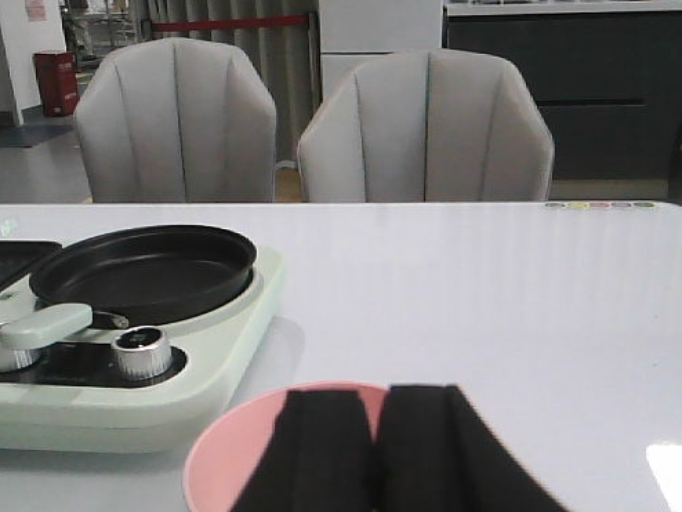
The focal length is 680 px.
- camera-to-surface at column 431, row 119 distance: 4.4 ft
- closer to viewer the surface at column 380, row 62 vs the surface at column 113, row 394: the surface at column 113, row 394
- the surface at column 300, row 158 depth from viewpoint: 4.2 ft
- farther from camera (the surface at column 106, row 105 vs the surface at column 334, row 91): the surface at column 106, row 105
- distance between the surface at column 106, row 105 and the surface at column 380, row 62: 2.4 ft
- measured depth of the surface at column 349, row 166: 4.3 ft
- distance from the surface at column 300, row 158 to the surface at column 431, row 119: 0.9 ft
